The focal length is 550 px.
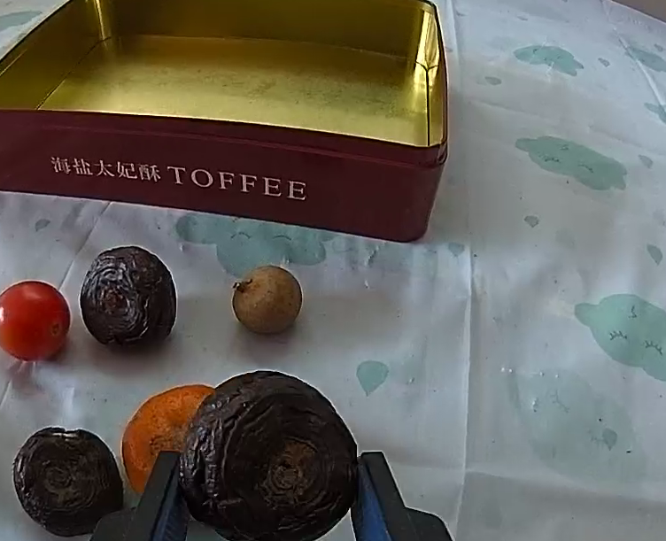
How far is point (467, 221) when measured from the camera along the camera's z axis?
257mm

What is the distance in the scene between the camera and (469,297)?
0.227 meters

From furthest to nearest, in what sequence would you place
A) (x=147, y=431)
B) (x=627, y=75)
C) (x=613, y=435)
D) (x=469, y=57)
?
(x=627, y=75), (x=469, y=57), (x=613, y=435), (x=147, y=431)

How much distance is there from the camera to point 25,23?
39.1 centimetres

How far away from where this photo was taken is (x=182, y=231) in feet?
0.782

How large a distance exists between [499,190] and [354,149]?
100 mm

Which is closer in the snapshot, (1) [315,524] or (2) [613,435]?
(1) [315,524]

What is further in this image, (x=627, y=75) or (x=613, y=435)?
(x=627, y=75)

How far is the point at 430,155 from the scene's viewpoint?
213 mm

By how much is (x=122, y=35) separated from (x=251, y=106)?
14.5 cm

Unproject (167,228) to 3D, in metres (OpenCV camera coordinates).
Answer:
(-0.074, -0.020, 0.238)

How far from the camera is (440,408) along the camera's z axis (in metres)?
0.192

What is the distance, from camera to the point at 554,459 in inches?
7.16

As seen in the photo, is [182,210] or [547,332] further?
[182,210]

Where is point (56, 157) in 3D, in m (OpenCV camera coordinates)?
(-0.128, -0.056, 0.230)

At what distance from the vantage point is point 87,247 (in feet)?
0.745

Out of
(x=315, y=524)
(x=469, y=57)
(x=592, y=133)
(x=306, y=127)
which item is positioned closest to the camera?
(x=315, y=524)

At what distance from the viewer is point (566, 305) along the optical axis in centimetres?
23.1

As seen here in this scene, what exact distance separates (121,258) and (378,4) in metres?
0.245

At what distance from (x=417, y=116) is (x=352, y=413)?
0.641 ft

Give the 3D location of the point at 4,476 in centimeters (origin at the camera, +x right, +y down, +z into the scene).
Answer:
(-11.4, 7.1, 15.6)

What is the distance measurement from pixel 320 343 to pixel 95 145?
13.2 centimetres

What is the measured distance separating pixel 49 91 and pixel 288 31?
0.543ft
